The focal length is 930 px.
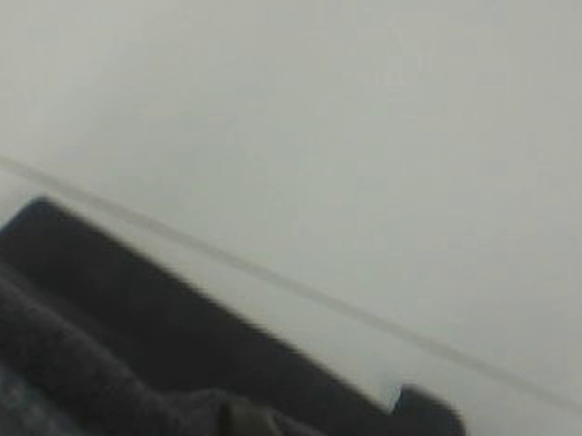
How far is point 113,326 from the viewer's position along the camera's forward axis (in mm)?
560

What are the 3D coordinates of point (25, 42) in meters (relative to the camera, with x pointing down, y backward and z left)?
(-0.128, -0.672, 0.194)

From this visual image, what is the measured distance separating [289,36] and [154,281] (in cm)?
22.0

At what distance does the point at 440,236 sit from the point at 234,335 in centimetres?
14.9

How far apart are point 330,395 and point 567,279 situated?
170 mm

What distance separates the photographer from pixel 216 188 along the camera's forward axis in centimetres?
61.8

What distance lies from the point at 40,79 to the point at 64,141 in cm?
5.7

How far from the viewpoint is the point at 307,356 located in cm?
56.1

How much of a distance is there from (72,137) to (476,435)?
323 mm

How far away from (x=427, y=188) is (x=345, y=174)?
5.4 centimetres

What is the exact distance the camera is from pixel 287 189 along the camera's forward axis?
0.620m

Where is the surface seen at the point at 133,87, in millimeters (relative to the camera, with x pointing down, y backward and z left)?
(-93, -656, 111)

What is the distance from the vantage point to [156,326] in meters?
0.562

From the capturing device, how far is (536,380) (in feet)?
1.856

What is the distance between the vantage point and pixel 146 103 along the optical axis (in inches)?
25.56

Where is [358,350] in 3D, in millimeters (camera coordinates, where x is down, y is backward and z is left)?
(80, -568, -40)

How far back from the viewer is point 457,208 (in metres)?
0.620

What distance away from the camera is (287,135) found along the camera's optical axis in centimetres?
64.2
